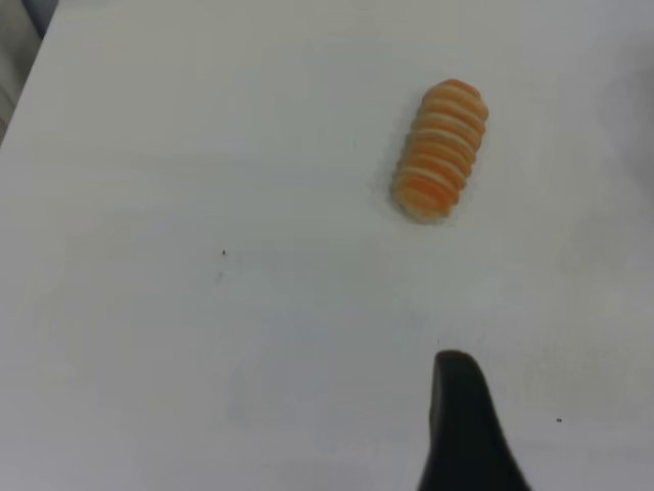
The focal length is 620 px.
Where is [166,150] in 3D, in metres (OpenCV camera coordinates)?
(-0.155, -0.094, 0.579)

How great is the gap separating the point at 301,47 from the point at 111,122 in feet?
0.670

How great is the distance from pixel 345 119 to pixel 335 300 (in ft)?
0.629

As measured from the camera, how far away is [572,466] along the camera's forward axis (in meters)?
0.471

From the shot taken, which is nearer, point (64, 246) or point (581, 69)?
point (64, 246)

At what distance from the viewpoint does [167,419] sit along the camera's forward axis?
46.9 cm

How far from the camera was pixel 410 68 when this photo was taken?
0.644 meters

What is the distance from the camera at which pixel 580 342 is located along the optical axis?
51.7 cm

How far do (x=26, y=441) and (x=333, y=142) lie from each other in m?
0.356

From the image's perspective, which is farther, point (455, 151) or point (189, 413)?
point (455, 151)

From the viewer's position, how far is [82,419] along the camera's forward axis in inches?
18.32

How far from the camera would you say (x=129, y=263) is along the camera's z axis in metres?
0.525

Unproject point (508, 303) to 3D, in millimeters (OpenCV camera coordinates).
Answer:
(147, 42, 530)

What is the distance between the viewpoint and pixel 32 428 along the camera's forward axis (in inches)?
18.13

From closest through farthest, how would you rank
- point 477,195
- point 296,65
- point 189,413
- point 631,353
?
point 189,413 → point 631,353 → point 477,195 → point 296,65

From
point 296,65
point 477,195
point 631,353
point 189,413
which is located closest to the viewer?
point 189,413

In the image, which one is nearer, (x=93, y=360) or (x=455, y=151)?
(x=93, y=360)

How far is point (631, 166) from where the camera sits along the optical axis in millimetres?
604

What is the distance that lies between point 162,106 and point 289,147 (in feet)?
0.422

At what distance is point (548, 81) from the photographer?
64.7 centimetres

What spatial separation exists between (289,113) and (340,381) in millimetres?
269

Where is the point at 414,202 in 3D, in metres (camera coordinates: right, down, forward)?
(0.069, -0.044, 0.538)

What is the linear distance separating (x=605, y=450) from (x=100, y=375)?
0.387 meters
